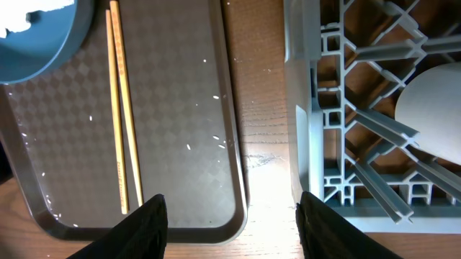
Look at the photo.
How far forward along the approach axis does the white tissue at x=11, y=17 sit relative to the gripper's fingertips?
19.4 centimeters.
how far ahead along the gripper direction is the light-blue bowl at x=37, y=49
20.2 centimeters.
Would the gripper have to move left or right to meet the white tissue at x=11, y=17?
Left.
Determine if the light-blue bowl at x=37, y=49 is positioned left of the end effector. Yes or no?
Yes.
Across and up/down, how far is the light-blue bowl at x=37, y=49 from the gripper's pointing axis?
Left by 21.7 centimeters / up by 4.4 centimeters.
